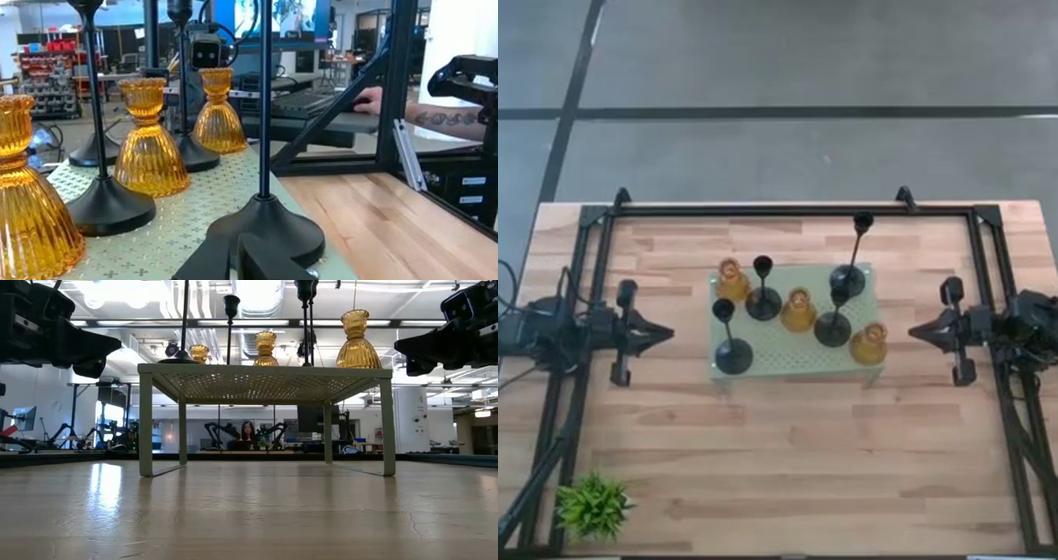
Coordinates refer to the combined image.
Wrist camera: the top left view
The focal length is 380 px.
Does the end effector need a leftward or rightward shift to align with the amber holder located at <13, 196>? left
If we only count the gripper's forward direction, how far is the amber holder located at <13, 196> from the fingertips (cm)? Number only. 10.0
